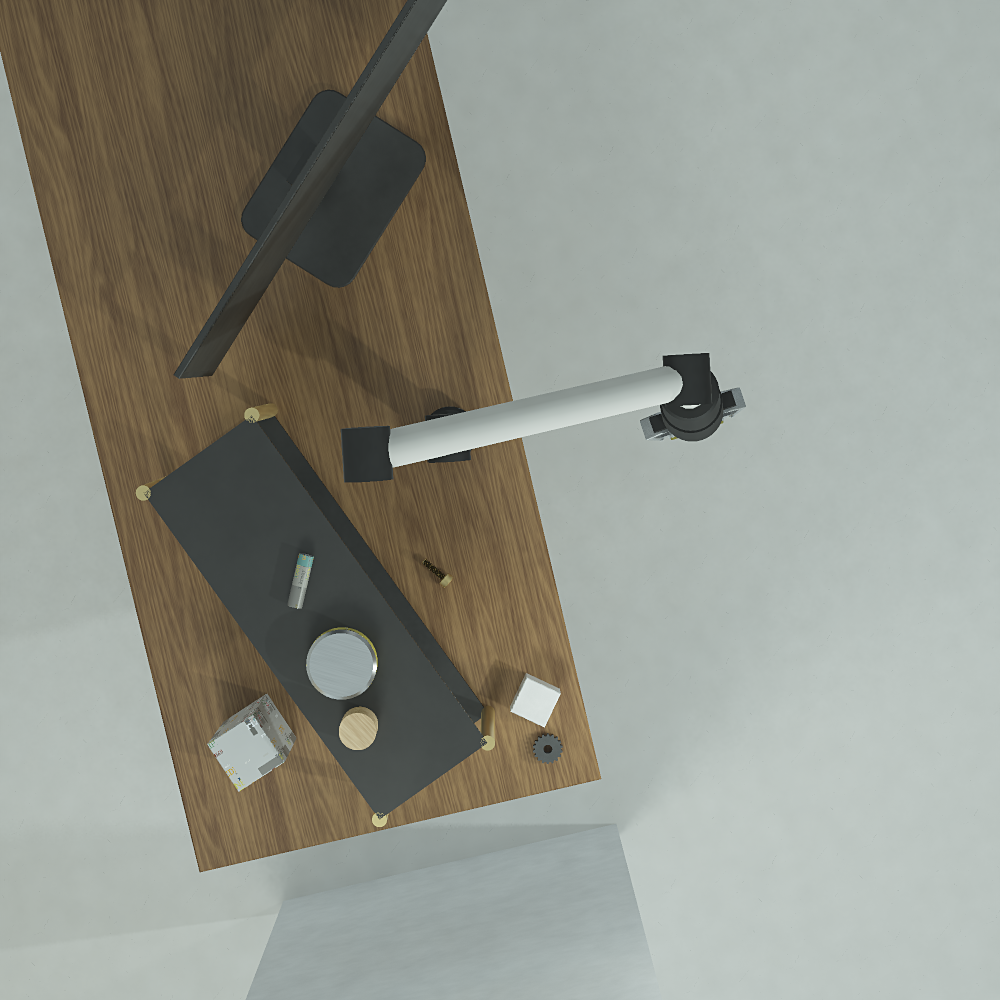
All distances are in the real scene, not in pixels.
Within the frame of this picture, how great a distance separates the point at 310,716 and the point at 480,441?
0.483m

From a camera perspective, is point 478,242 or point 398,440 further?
point 478,242

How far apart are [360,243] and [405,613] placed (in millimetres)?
489

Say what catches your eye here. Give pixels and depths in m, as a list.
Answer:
- cylinder (358,728): 3.131 m
- can (341,663): 3.148 m

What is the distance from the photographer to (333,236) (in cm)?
341.4

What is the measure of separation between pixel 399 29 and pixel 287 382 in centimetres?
62.3

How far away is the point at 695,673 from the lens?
4324mm

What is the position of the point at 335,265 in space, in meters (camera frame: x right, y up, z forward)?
(-0.215, 0.306, 3.416)

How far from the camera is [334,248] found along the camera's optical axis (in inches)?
134.45

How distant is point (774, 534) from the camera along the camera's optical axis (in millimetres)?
4311

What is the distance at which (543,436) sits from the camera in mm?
4301

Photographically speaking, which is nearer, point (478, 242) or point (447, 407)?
point (447, 407)

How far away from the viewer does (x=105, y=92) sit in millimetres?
3413

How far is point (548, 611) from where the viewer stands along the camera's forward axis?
11.328ft

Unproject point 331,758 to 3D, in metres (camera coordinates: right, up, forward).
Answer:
(-0.223, -0.342, 3.463)

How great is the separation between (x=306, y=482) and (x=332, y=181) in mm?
406

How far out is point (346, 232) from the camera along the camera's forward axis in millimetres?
3414

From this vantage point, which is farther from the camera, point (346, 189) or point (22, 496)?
point (22, 496)
